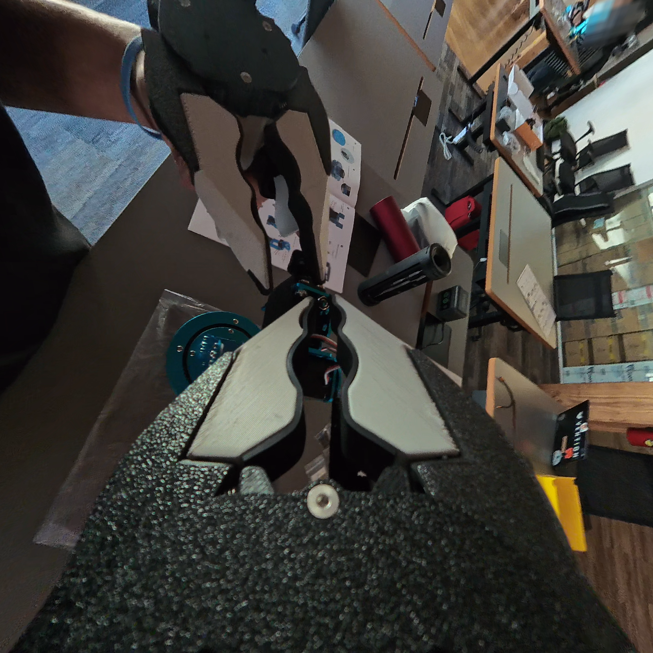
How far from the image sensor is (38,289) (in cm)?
28.0

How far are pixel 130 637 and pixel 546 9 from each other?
435.4cm

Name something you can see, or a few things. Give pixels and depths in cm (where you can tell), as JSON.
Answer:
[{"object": "red cylinder", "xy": [392, 222], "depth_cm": 60.2}, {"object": "clear plastic bag", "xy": [116, 406]}, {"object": "black tube", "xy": [406, 273], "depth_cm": 46.6}, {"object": "open picture booklet", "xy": [344, 198], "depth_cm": 59.4}]

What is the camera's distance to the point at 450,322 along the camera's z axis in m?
0.72

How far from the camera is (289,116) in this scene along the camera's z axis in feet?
0.52

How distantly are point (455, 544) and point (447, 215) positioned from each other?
325.0 centimetres

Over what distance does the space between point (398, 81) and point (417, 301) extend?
149.2cm

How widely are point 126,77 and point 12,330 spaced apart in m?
0.25

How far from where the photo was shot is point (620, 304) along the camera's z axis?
3.40 metres

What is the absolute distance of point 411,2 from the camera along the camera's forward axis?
1.96 m

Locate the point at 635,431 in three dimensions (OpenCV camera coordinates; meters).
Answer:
(2.052, 0.698, 1.818)

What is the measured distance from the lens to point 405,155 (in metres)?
1.36

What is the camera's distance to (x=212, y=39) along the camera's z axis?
141mm

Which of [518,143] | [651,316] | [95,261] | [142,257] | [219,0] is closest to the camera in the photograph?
[219,0]

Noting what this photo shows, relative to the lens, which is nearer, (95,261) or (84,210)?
(95,261)

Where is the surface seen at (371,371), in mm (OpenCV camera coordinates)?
(14, 14, 87)

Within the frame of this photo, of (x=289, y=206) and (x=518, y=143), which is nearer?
(x=289, y=206)

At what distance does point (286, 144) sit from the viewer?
15.3 cm
